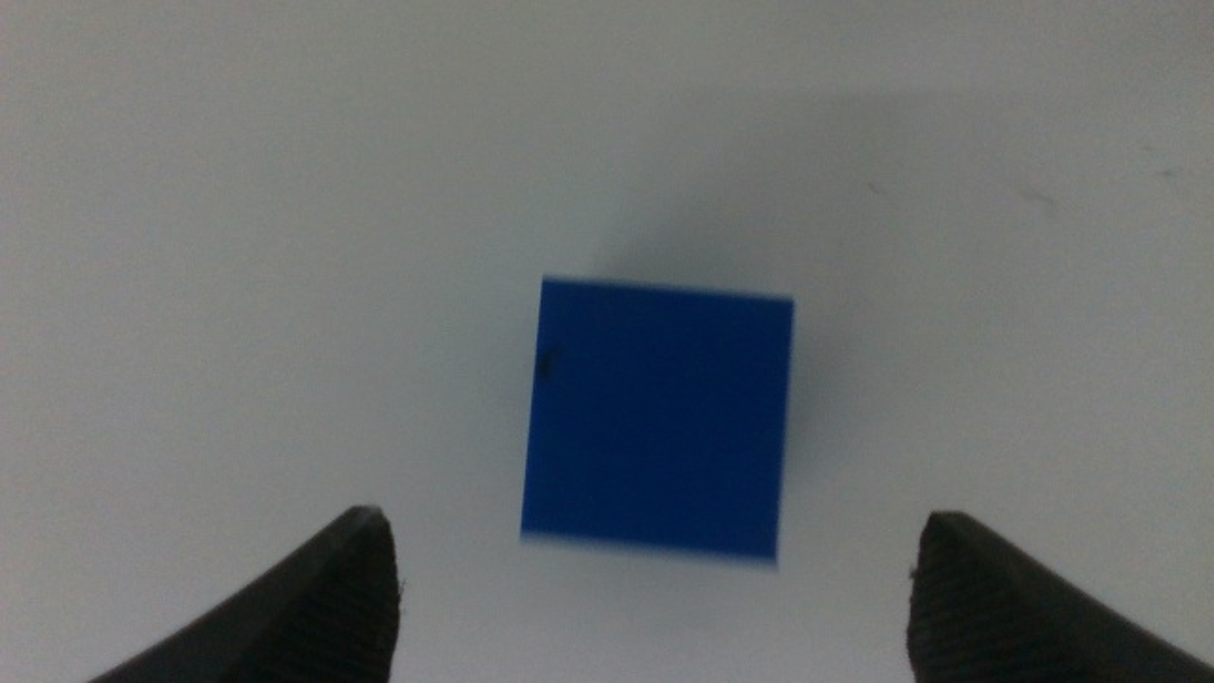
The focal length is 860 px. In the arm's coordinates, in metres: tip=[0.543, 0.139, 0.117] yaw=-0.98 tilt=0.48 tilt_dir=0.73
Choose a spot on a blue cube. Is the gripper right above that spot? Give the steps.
Blue cube: at (659, 389)
Going straight down, the gripper lands at: (653, 542)
Error right in the image ≈ 0.001 m
Error up in the image ≈ 0.029 m
Image right, in the arm's axes = (cos(yaw), sin(yaw)) = (cos(-0.98), sin(-0.98)) = (0.557, -0.830)
Image up, in the arm's axes = (-sin(yaw), cos(yaw)) = (0.830, 0.557)
Move = error right × image right + error up × image up = 0.001 × (0.557, -0.830) + 0.029 × (0.830, 0.557) = (0.025, 0.015) m
Goal = tip + move = (0.543, 0.139) + (0.025, 0.015) = (0.568, 0.154) m
Length of the move = √(0.025² + 0.015²) = 0.029 m
Lined up (within 0.02 m)? 0.029 ≥ 0.02, so no
